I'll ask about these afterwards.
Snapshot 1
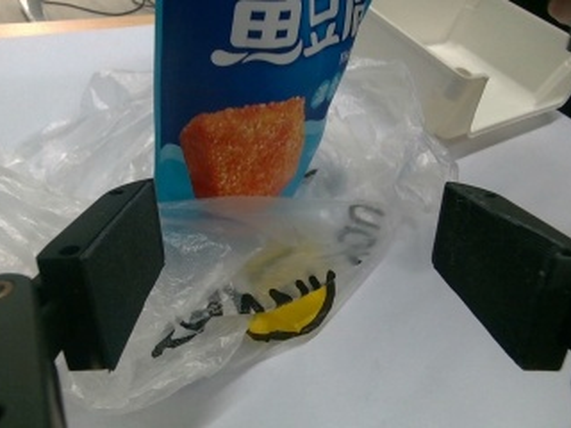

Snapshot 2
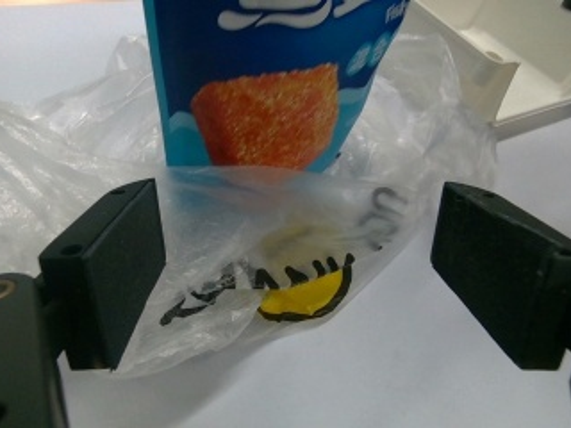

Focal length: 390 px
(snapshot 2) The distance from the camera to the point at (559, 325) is 78 millimeters.
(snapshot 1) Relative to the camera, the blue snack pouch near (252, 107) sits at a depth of 182 millimeters.
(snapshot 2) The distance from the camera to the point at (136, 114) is 267 millimeters.
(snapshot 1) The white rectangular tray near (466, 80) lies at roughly 343 millimeters from the camera.
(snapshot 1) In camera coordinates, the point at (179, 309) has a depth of 172 millimeters.
